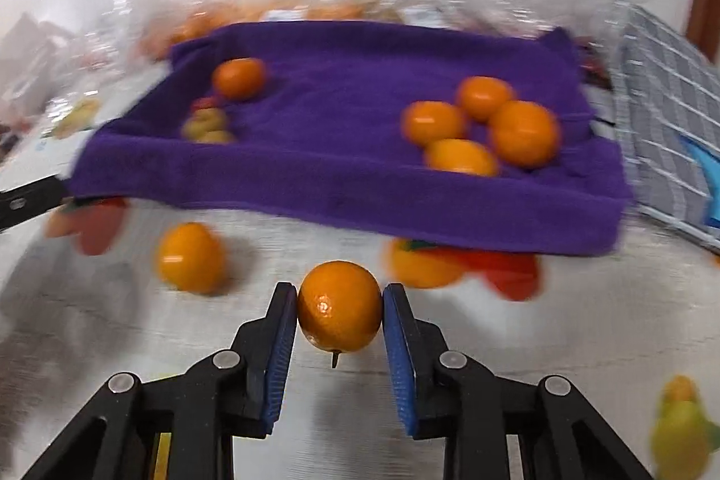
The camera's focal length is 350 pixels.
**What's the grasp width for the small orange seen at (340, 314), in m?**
About 0.029 meters.

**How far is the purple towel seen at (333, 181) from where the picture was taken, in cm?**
About 16.9 centimeters.

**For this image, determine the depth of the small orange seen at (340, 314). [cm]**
About 10.2 centimeters.

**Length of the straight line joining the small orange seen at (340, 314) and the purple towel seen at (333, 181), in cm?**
About 8.0 centimeters.

